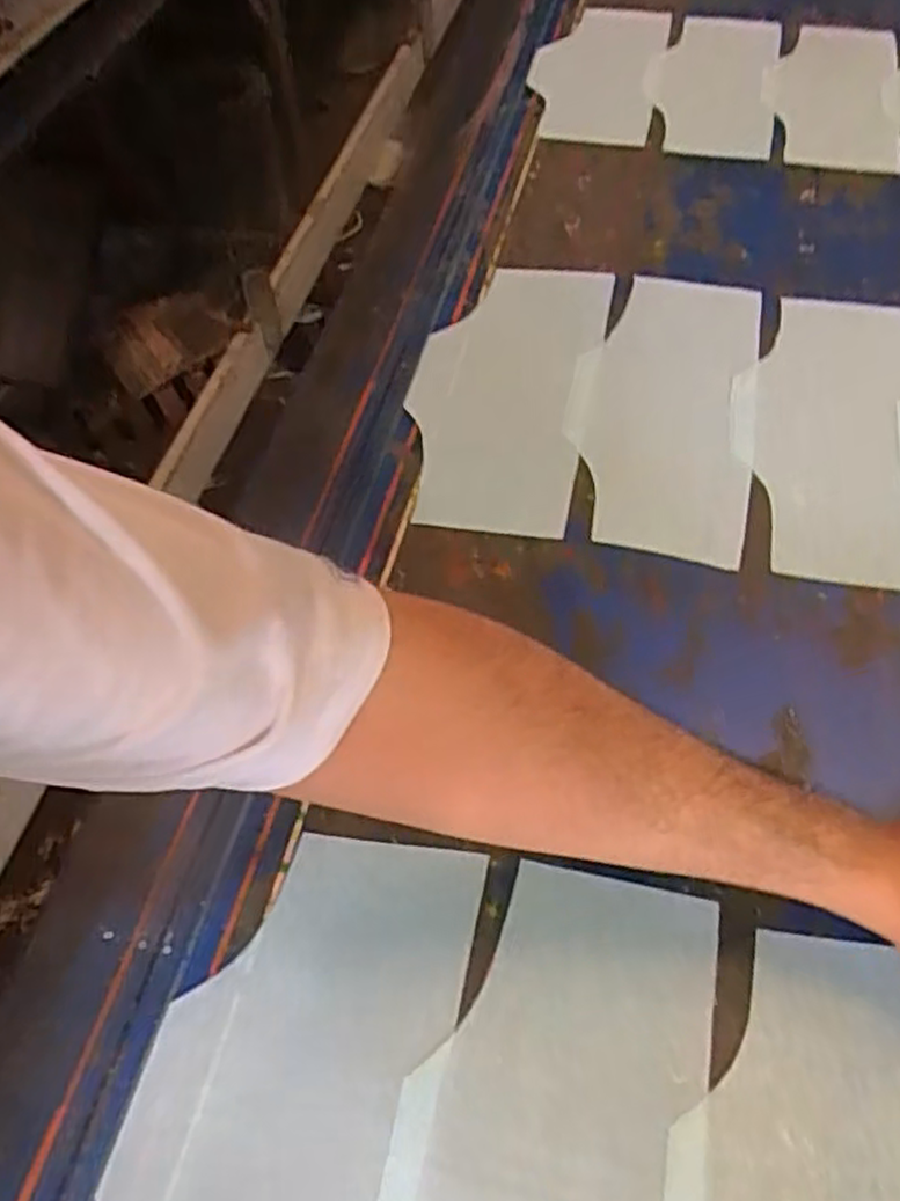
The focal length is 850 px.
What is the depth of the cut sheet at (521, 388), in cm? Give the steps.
Opposite edges: (525, 270), (472, 531)
Physical size ≈ 20.6 cm
Apparent size = √((525 - 472)² + (531 - 270)²) = 266 px
Depth = focal length · physical size / apparent size = 850 · 20.6 / 266 = 65.8 cm
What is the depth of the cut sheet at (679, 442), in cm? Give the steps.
Opposite edges: (683, 282), (649, 553)
Physical size ≈ 20.4 cm
Apparent size = √((683 - 649)² + (553 - 282)²) = 273 px
Depth = focal length · physical size / apparent size = 850 · 20.4 / 273 = 63.5 cm
